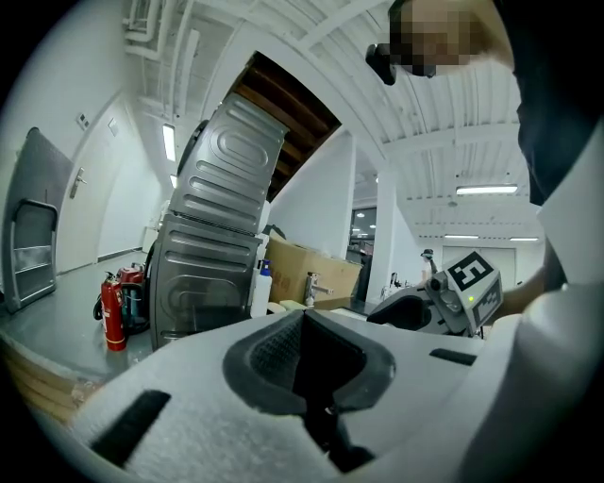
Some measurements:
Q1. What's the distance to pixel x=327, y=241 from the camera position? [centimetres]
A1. 144.0 cm

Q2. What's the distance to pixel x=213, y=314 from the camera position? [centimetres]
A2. 37.8 cm

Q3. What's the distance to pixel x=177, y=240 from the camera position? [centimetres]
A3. 52.7 cm

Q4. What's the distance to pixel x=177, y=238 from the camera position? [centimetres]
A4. 52.7 cm

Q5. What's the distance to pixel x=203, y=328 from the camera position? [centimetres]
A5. 29.2 cm

